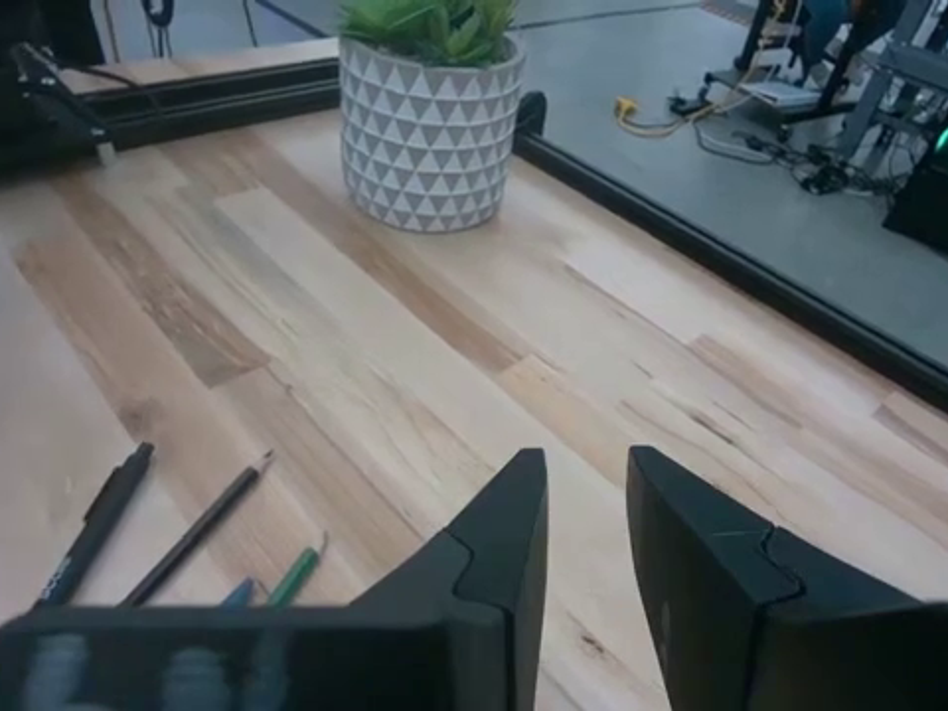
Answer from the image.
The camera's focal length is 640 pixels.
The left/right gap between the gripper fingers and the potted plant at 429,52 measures 7.5 cm left.
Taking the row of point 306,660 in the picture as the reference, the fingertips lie above it.
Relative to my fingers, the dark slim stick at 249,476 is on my left.
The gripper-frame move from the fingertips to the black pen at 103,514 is 19.8 cm left, 10.9 cm down and 14.4 cm forward.
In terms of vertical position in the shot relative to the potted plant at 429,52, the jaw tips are further down.
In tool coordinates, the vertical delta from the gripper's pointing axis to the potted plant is 9.7 cm up.
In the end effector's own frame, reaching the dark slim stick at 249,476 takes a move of 14.5 cm left, 10.8 cm down and 17.5 cm forward.
